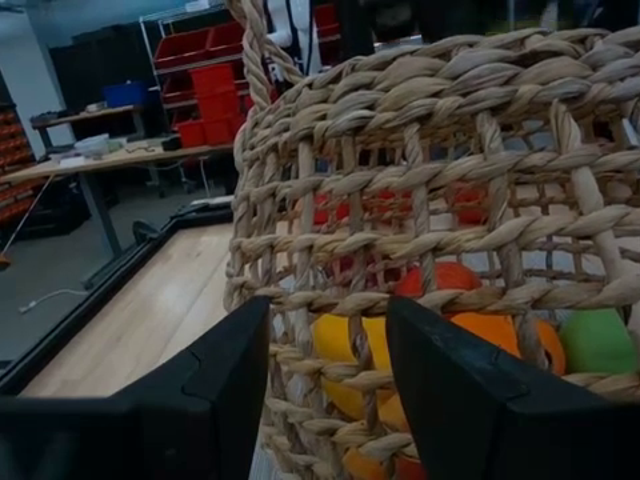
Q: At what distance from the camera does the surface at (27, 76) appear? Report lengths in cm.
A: 455.1 cm
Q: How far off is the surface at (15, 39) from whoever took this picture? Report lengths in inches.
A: 175.3 in
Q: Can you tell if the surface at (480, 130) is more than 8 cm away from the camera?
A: yes
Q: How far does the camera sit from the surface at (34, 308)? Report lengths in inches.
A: 103.6 in
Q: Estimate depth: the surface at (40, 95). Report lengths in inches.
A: 181.7 in
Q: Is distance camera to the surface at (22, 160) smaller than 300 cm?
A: no
